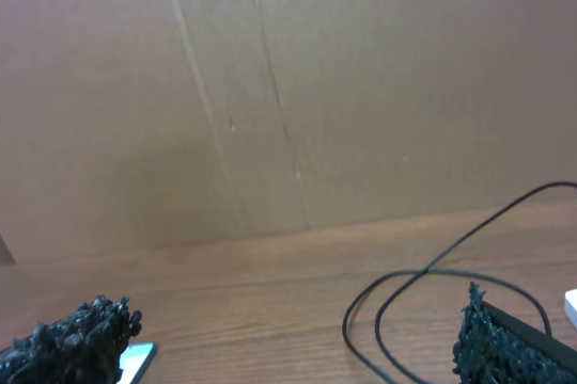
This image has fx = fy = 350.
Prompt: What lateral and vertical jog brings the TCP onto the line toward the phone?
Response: left: 20.8 cm and down: 30.7 cm

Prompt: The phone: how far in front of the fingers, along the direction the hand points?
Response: 24.1 cm

